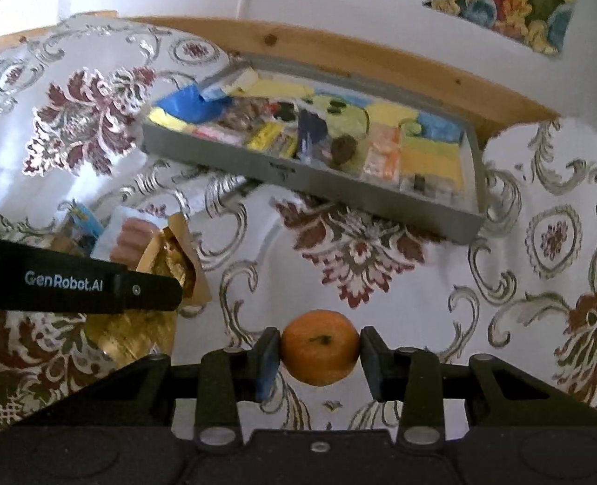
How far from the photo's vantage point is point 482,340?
0.771 feet

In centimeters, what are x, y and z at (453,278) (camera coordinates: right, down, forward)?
(12.6, 2.9, 26.4)

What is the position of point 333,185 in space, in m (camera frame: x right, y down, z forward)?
(0.030, -0.049, 0.298)

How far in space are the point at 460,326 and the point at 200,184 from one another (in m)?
0.26

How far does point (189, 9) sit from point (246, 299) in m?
0.58

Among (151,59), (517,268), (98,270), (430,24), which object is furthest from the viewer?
(430,24)

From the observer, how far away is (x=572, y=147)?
0.29 m

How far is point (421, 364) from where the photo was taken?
0.281 ft

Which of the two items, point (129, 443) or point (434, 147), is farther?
point (434, 147)

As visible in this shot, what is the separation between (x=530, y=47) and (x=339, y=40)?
30.9 cm

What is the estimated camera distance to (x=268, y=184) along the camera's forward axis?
0.32m

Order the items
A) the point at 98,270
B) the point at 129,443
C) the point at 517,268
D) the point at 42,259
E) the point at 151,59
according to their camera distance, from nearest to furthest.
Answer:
1. the point at 129,443
2. the point at 42,259
3. the point at 98,270
4. the point at 517,268
5. the point at 151,59

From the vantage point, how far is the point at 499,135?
1.246 ft

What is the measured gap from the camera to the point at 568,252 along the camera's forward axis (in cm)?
22.2

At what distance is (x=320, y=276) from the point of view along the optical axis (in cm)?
26.5

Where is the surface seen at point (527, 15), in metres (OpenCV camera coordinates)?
(0.352, -0.365, 0.371)

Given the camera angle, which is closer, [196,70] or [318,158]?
[318,158]

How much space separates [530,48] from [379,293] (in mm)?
485

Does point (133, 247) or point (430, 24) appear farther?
point (430, 24)

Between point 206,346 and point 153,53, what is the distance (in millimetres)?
388

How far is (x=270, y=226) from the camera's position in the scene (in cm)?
29.1

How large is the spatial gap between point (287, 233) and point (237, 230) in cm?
4.2

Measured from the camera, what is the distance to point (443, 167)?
0.38m
